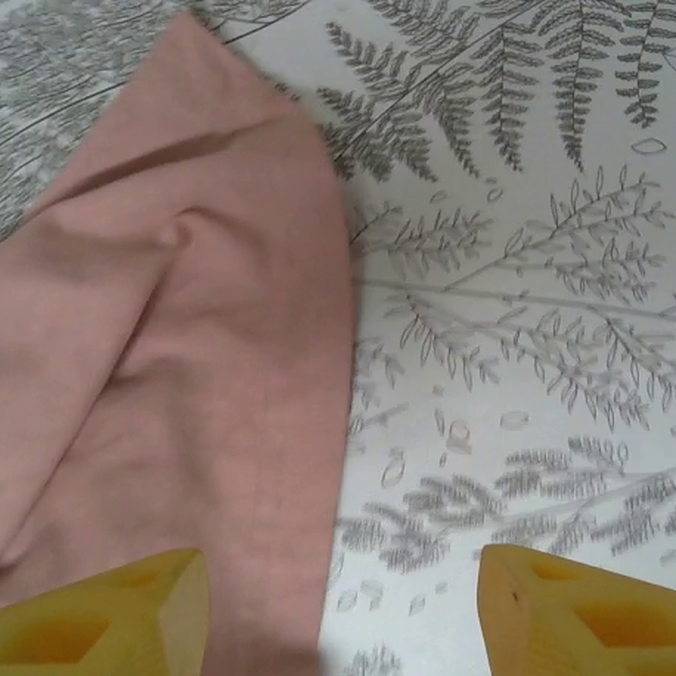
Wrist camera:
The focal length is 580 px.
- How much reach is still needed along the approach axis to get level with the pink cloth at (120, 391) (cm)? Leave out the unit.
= 9.7
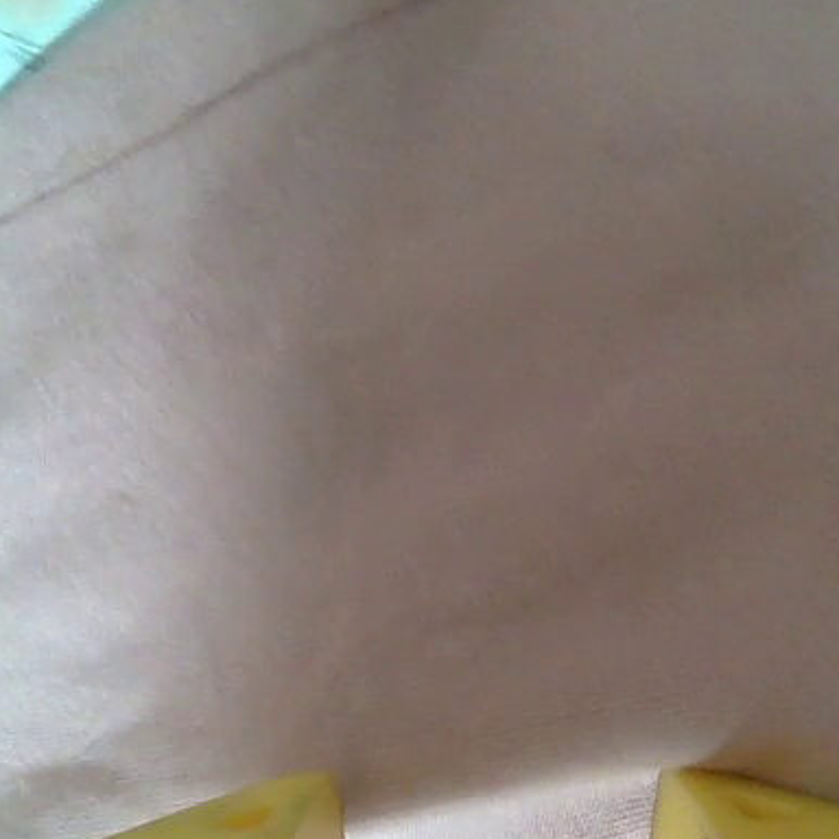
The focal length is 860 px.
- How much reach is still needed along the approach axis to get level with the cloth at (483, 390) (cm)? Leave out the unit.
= 1.8
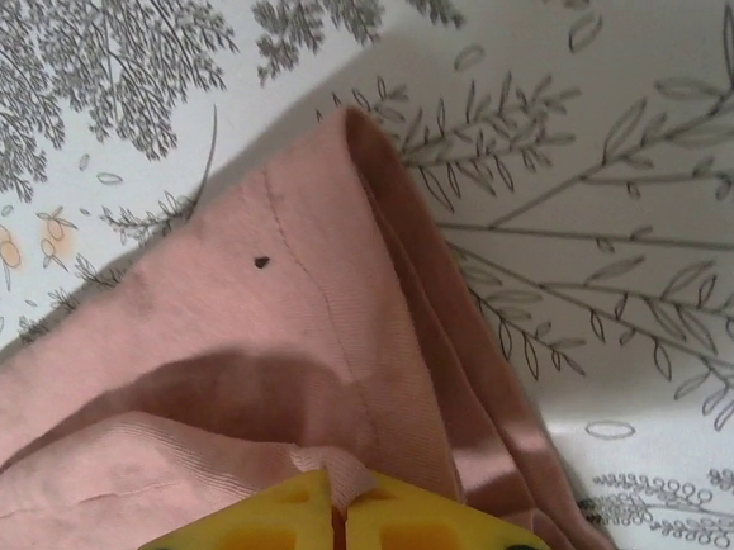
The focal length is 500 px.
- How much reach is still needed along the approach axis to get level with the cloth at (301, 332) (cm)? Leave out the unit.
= 2.4
